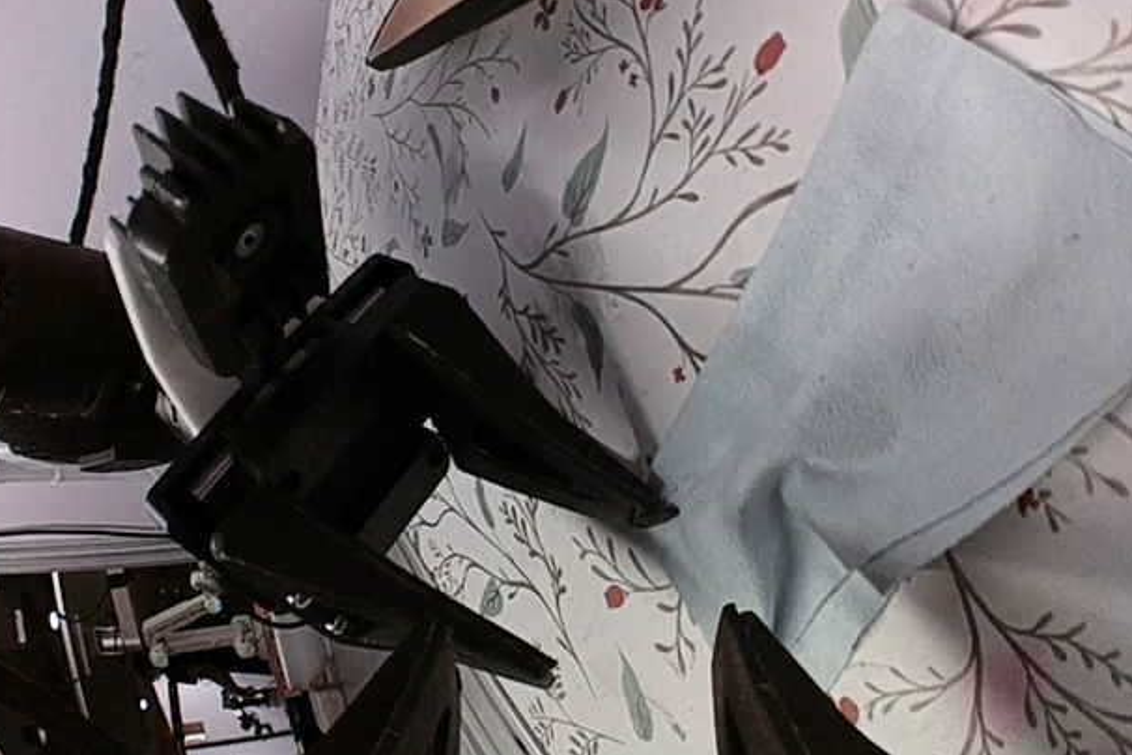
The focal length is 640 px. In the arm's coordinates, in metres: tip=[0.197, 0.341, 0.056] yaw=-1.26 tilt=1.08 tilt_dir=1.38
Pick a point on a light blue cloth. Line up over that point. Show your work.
Light blue cloth: pixel (957, 296)
Where the gripper would land: (782, 573)
Error right in the image ≈ 0.036 m
Error up in the image ≈ 0.054 m
Image right, in the arm's axes = (cos(yaw), sin(yaw)) = (cos(-1.26), sin(-1.26)) = (0.306, -0.952)
Image up, in the arm's axes = (-sin(yaw), cos(yaw)) = (0.952, 0.306)
Move = error right * image right + error up * image up = 0.036 * (0.306, -0.952) + 0.054 * (0.952, 0.306) = (0.062, -0.018) m
Goal = tip + move = (0.197, 0.341) + (0.062, -0.018) = (0.259, 0.323) m
Length of the move = sqrt(0.062^2 + (-0.018)^2) = 0.065 m
Lined up before moving (within 0.02 m)? 0.065 >= 0.02, so no
